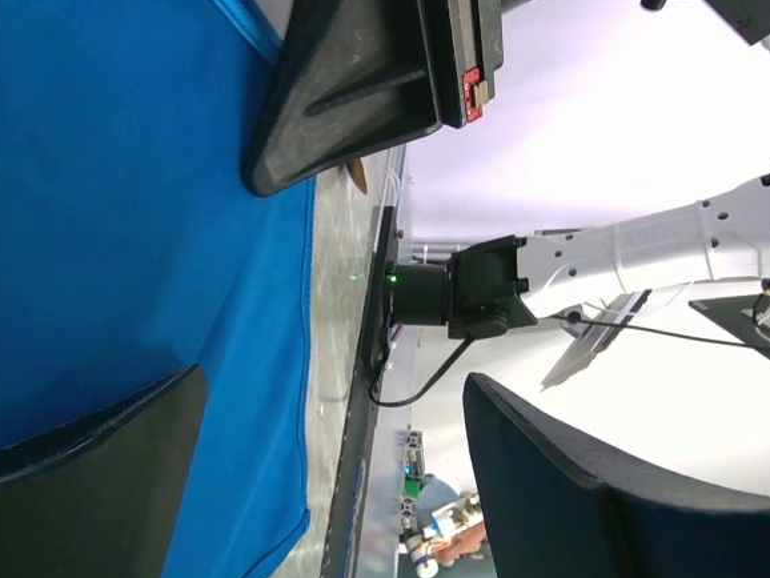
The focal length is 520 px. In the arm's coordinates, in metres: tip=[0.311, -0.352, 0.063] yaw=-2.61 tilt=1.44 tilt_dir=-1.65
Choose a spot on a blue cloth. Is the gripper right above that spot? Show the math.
Blue cloth: at (103, 251)
Going straight down, the gripper lands at: (173, 378)
Offset right in the image ≈ -0.035 m
Offset up in the image ≈ 0.032 m
Image right, in the arm's axes = (cos(yaw), sin(yaw)) = (cos(-2.61), sin(-2.61)) = (-0.862, -0.507)
Image up, in the arm's axes = (-sin(yaw), cos(yaw)) = (0.507, -0.862)
Move = offset right * image right + offset up * image up = -0.035 * (-0.862, -0.507) + 0.032 * (0.507, -0.862) = (0.046, -0.010) m
New position = tip + move = (0.311, -0.352) + (0.046, -0.010) = (0.357, -0.362) m
Distance to move = sqrt(0.046^2 + (-0.010)^2) = 0.047 m
Lined up (within 0.02 m)? 0.047 >= 0.02, so no
